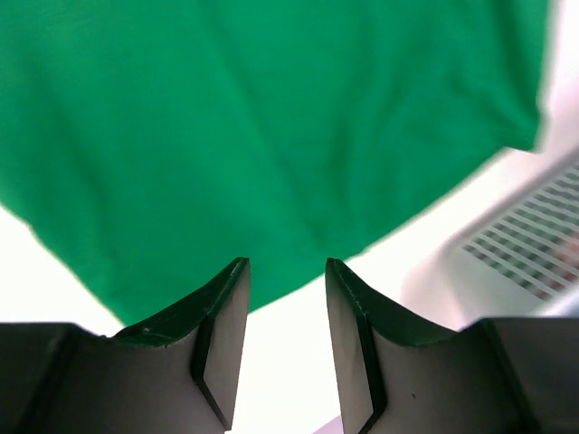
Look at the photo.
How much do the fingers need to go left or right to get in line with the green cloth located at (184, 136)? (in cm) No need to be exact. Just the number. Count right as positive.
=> -5
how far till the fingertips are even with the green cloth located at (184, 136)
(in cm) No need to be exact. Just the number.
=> 6
